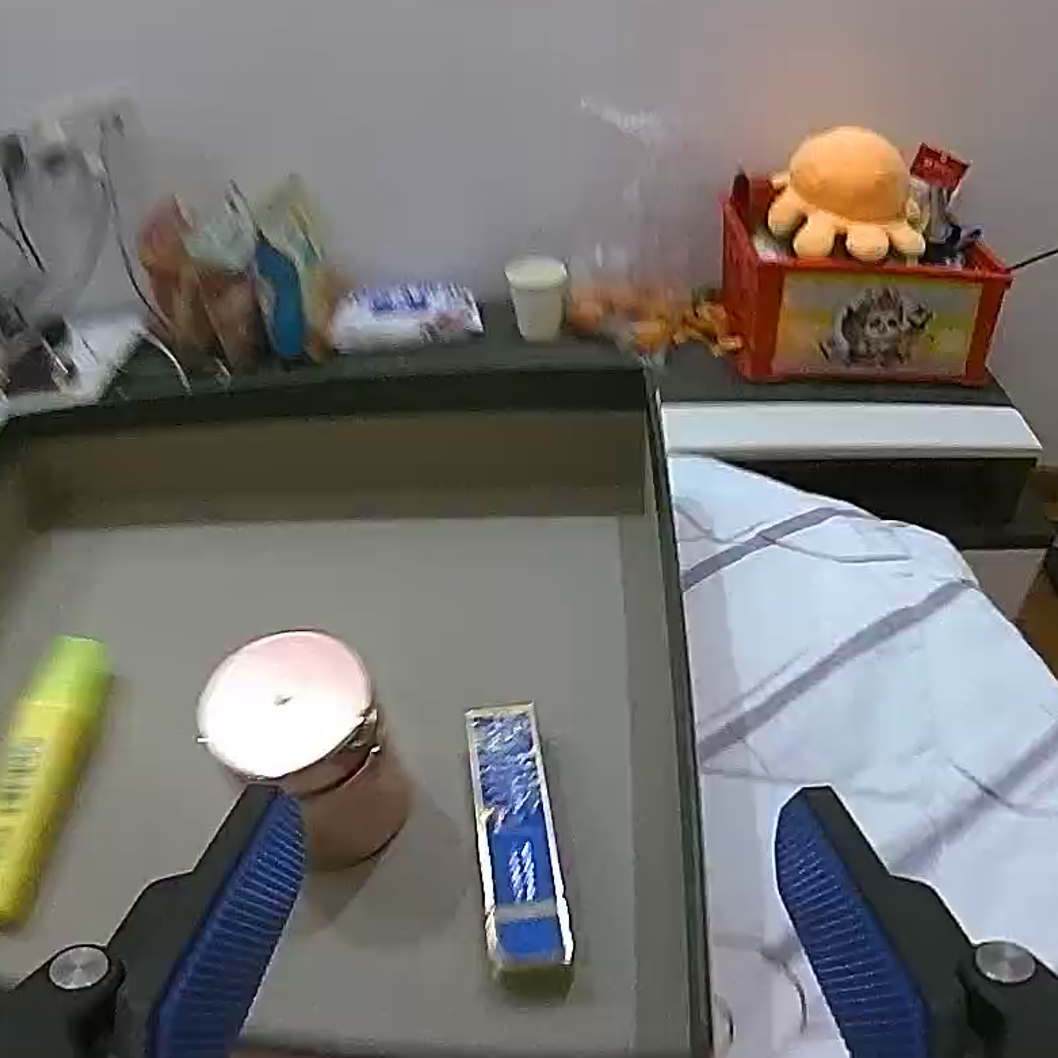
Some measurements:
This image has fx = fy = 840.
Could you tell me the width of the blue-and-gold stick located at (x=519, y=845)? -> about 2.2 centimeters
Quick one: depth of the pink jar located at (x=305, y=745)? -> about 19.4 centimeters
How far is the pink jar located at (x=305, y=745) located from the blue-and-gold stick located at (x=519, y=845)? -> about 6.2 centimeters
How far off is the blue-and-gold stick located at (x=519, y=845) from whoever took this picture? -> about 21.3 centimeters
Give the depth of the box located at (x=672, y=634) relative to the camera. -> about 21.6 centimeters
